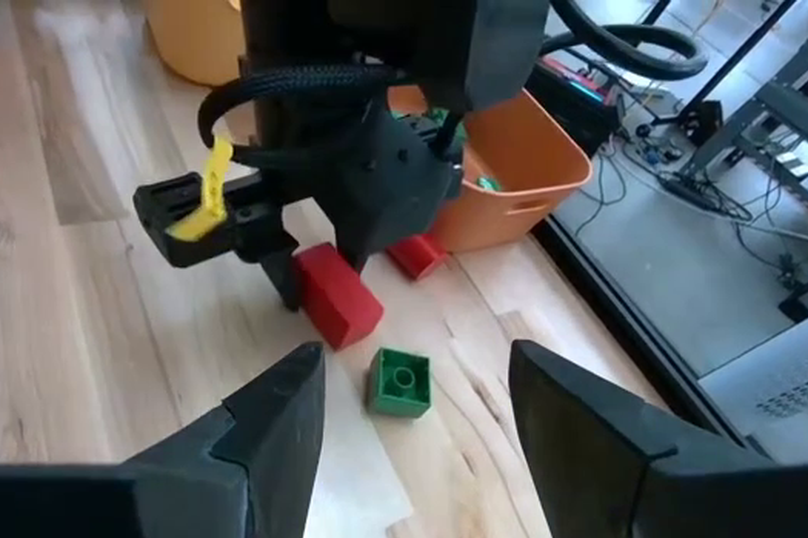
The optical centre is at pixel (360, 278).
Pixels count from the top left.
Question: the fingertips are the origin. camera axes are x right, y up, z backward. where is the yellow tag, in centimetres?
Answer: (-8.4, 4.4, -11.1)

